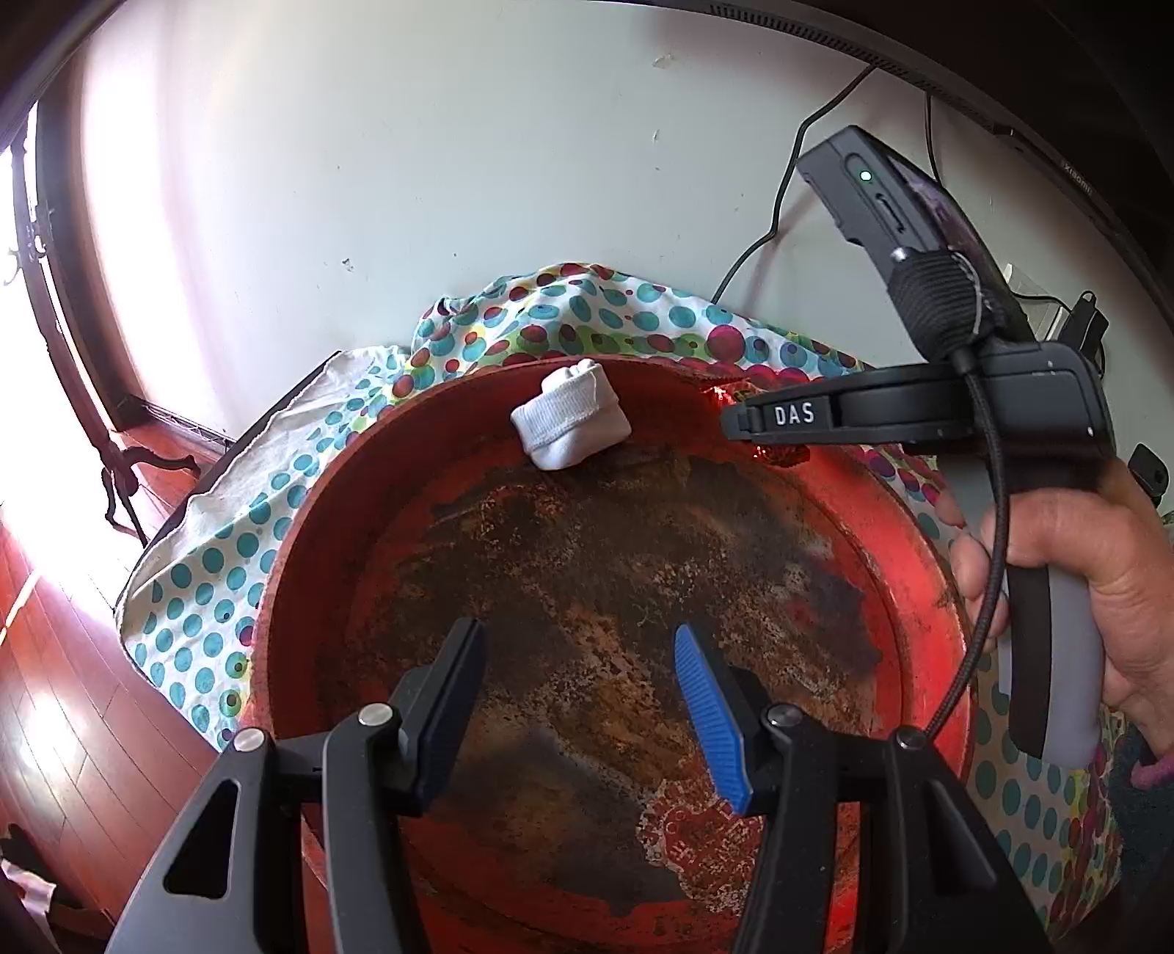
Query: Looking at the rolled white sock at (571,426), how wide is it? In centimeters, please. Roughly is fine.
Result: 6 centimeters.
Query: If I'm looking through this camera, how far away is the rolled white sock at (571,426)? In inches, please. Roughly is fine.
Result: 9 inches.
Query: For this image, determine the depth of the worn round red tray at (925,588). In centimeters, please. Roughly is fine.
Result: 19 centimeters.
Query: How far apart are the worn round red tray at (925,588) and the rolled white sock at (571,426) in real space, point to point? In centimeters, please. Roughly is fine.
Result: 22 centimeters.
